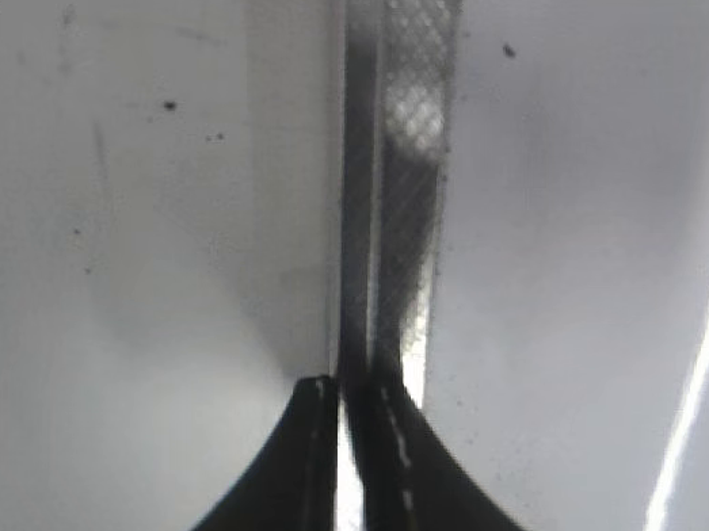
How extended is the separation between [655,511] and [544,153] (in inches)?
3.42

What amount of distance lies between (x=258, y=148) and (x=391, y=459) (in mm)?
53

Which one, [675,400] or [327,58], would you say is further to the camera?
[675,400]

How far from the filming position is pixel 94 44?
0.324ft

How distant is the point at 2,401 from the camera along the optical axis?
0.124 meters

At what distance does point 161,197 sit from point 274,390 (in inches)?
1.69

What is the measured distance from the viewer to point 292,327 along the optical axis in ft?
0.401

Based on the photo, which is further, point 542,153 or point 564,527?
point 564,527

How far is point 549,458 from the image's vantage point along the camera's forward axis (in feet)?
0.455

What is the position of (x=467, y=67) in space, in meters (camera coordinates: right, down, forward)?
(0.018, -0.031, 0.105)

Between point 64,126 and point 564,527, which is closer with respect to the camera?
point 64,126

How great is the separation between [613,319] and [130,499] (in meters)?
0.101

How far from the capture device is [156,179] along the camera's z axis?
0.109 metres

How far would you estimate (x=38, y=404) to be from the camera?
0.412 ft

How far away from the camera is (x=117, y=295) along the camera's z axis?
0.384 feet

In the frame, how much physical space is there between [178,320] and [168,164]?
2.9 cm

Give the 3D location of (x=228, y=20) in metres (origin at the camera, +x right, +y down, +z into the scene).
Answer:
(-0.019, -0.037, 0.099)

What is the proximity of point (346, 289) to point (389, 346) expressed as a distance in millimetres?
14

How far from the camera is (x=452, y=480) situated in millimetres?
87

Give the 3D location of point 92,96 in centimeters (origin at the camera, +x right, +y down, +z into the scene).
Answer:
(-4.1, -2.6, 10.2)

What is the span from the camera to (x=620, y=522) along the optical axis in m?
0.149
